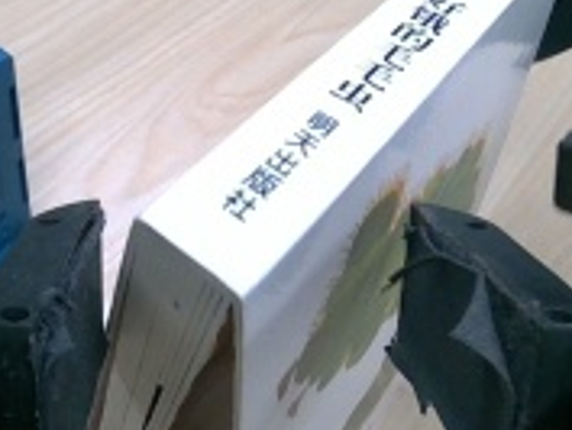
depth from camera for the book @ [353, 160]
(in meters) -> around 0.111 meters
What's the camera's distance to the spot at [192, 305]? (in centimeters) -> around 9.8 centimeters
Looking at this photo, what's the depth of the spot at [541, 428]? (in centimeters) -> around 8.0 centimeters
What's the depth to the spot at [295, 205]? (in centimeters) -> around 10.2 centimeters
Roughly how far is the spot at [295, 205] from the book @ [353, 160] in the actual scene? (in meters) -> around 0.014 meters
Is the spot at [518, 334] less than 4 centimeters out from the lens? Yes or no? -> no
